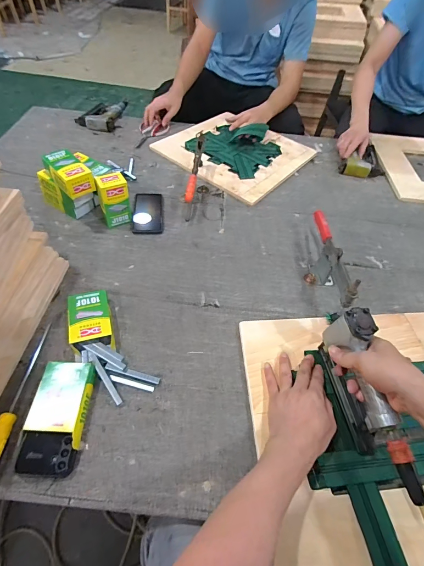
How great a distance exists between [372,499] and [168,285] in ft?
1.682

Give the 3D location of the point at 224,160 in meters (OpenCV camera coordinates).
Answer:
(0.040, -0.397, 1.013)

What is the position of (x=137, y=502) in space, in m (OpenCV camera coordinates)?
(-0.107, 0.315, 0.448)

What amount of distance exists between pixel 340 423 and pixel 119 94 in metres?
2.718

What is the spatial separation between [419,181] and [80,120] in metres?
1.163

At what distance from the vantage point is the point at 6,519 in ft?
2.689

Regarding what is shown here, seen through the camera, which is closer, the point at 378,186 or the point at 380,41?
the point at 378,186

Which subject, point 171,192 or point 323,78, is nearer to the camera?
point 171,192

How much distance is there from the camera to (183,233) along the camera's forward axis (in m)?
0.811

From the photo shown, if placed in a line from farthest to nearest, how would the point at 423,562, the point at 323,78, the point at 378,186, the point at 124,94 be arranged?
the point at 124,94 > the point at 323,78 > the point at 378,186 > the point at 423,562

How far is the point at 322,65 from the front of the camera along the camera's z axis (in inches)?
67.80

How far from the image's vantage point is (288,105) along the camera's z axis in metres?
1.223

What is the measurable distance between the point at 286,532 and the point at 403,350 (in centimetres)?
39.4

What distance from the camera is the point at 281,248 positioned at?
78.9 centimetres

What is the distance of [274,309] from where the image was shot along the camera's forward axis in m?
0.672

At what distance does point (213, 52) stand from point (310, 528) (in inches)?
64.66

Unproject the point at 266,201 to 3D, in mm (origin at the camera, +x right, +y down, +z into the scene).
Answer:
(161, -238, 916)

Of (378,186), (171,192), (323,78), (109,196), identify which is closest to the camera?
(109,196)

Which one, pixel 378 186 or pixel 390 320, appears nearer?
pixel 390 320

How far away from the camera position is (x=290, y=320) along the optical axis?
65.0 cm

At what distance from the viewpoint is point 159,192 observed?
2.968 feet

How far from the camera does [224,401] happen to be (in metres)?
0.541

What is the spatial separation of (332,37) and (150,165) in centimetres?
137.9
